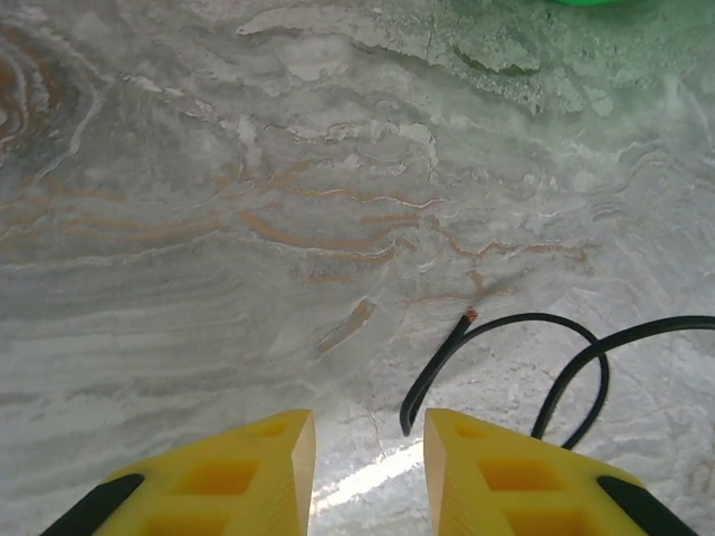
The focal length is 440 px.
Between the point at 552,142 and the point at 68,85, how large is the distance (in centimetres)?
17.2

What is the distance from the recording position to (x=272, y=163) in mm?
142

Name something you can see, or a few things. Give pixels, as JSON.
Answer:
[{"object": "cable", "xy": [527, 317]}]

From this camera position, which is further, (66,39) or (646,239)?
(646,239)

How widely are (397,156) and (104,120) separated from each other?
0.093 m

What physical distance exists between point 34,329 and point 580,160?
0.665 feet

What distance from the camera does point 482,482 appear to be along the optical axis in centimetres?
6.3

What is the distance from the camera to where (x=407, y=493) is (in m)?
0.148

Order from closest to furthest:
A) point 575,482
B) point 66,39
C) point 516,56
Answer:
1. point 575,482
2. point 66,39
3. point 516,56

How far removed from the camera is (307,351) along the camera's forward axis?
0.464 ft

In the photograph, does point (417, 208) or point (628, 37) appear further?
point (628, 37)

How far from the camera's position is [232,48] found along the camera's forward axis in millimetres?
141

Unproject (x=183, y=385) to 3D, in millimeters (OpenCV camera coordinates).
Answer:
(-53, 35, 129)

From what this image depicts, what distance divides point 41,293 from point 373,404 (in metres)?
0.104

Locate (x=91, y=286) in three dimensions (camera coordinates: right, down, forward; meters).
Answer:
(-0.077, 0.005, 0.123)

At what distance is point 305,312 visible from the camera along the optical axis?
14.2 cm

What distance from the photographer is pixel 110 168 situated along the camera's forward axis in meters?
0.127

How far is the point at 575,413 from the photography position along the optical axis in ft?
0.565
